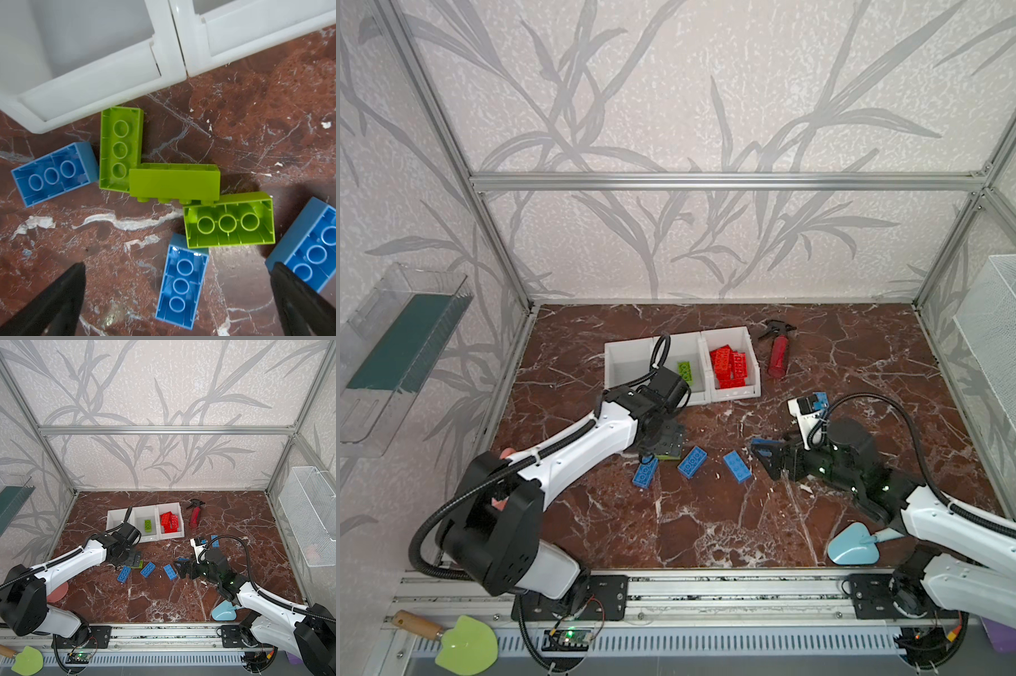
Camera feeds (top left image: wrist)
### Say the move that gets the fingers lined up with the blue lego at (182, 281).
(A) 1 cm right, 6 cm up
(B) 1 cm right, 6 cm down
(B) 1 cm right, 6 cm down

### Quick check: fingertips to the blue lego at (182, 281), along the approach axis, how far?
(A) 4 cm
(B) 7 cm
(A) 4 cm

